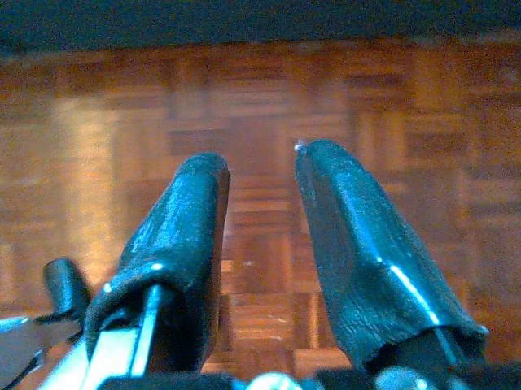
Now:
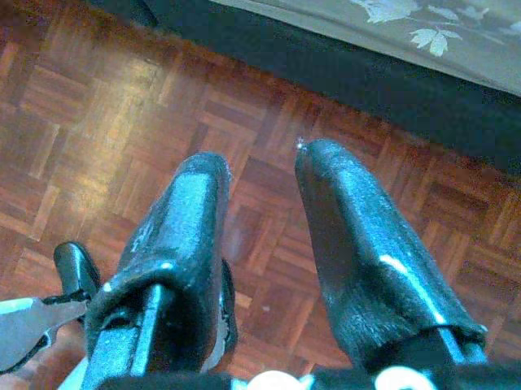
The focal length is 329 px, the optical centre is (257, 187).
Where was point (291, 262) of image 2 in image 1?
[266, 213]
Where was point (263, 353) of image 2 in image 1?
[278, 309]
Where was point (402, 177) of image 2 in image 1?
[336, 89]
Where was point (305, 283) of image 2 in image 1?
[288, 227]
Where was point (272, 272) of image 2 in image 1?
[253, 231]
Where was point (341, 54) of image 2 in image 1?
out of view
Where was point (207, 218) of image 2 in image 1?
on the gripper
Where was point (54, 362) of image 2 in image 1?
hidden
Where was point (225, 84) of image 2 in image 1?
[133, 75]
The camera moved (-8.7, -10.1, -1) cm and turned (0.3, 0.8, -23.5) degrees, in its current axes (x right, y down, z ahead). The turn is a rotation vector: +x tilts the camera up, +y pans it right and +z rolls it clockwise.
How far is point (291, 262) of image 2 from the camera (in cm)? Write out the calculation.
Match in image 1: (266, 213)
Lens distortion: small
Corrected for the turn = (266, 213) rotated by (-0.3, -0.8, 23.5) degrees = (250, 215)
Parallax in y = 215 − 262 = -47 px
Pixels from centre = 215 − 187 = 28 px
Depth = (focal length × move down − pixels from centre × move ahead) / parallax = (329 × (-10.1) − 28 × (-1)) / (-47) = (-3322.9 − (-28)) / (-47) = -3294.9 / (-47) = 70.1 cm
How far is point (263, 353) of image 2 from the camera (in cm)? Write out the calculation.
Match in image 1: (278, 309)
Lens distortion: small
Corrected for the turn = (278, 309) rotated by (-0.3, -0.8, 23.5) degrees = (223, 308)
Parallax in y = 308 − 353 = -45 px
Pixels from centre = 308 − 187 = 121 px
Depth = (focal length × move down − pixels from centre × move ahead) / parallax = (329 × (-10.1) − 121 × (-1)) / (-45) = (-3322.9 − (-121)) / (-45) = -3201.9 / (-45) = 71.2 cm
